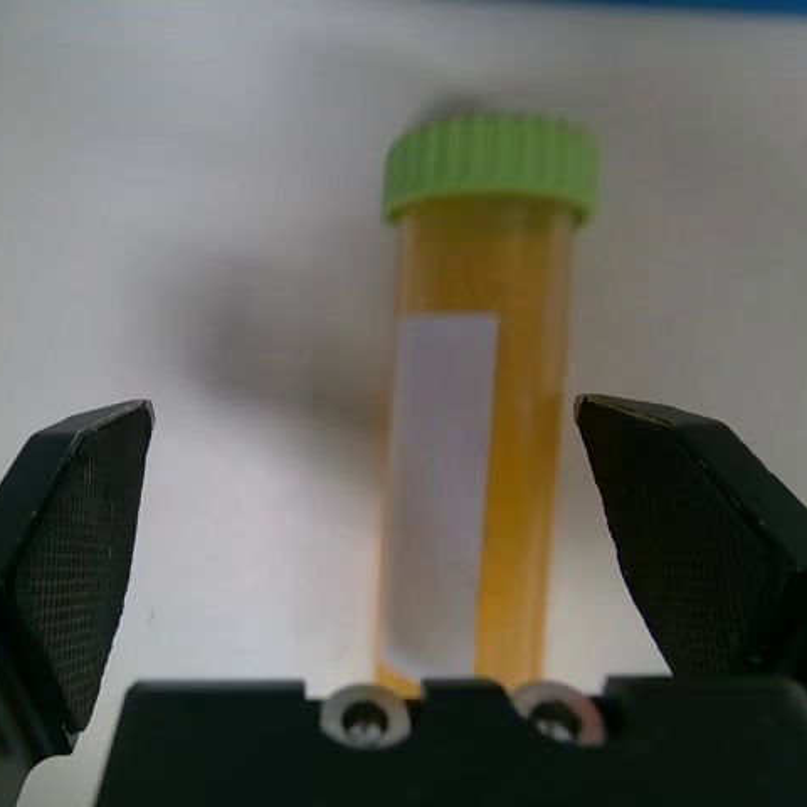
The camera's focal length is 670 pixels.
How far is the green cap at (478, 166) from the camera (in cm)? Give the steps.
Physical size: about 3.6 cm
Edge pixels: (385, 167), (595, 165)
Apparent size = sqrt((595 - 385)^2 + (167 - 165)^2) = 210 px
Depth = focal length * physical size / apparent size = 670 * 3.6 / 210 = 11.5 cm
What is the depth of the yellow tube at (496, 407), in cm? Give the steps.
Physical size: about 2.9 cm
Edge pixels: (393, 397), (561, 414)
Apparent size = sqrt((561 - 393)^2 + (414 - 397)^2) = 169 px
Depth = focal length * physical size / apparent size = 670 * 2.9 / 169 = 11.5 cm
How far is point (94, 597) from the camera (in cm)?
7.9
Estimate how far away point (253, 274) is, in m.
0.142
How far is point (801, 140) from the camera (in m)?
0.123
